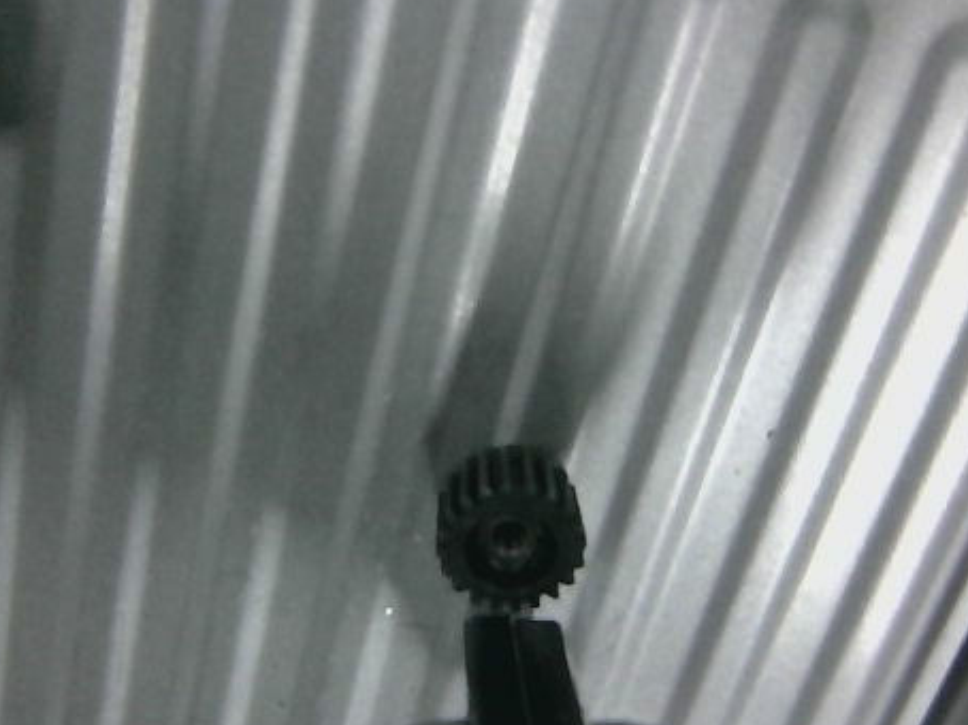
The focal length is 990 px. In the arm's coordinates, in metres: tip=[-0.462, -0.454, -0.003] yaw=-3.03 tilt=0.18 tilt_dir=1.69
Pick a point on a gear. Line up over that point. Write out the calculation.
Gear: at (506, 536)
Spot straight below the gripper: (510, 668)
Gap right in the image ≈ -0.001 m
Gap up in the image ≈ 0.029 m
Image right, in the arm's axes = (cos(yaw), sin(yaw)) = (cos(-3.03), sin(-3.03)) = (-0.994, -0.111)
Image up, in the arm's axes = (-sin(yaw), cos(yaw)) = (0.111, -0.994)
Move = gap right × image right + gap up × image up = -0.001 × (-0.994, -0.111) + 0.029 × (0.111, -0.994) = (0.004, -0.029) m
Target = tip + move = (-0.462, -0.454) + (0.004, -0.029) = (-0.458, -0.483) m
Length of the move = √(0.004² + (-0.029)²) = 0.029 m
Lined up to begin with (within 0.02 m)? 0.029 ≥ 0.02, so no
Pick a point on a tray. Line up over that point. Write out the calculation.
Tray: at (779, 237)
Spot straight below the gripper: (510, 668)
Gap right in the image ≈ 0.037 m
Gap up in the image ≈ 0.073 m
Image right, in the arm's axes = (cos(yaw), sin(yaw)) = (cos(-3.03), sin(-3.03)) = (-0.994, -0.111)
Image up, in the arm's axes = (-sin(yaw), cos(yaw)) = (0.111, -0.994)
Move = gap right × image right + gap up × image up = 0.037 × (-0.994, -0.111) + 0.073 × (0.111, -0.994) = (-0.029, -0.077) m
Target = tip + move = (-0.462, -0.454) + (-0.029, -0.077) = (-0.491, -0.531) m
Length of the move = √((-0.029)² + (-0.077)²) = 0.082 m
Lined up to begin with (within 0.02 m)? 0.082 ≥ 0.02, so no
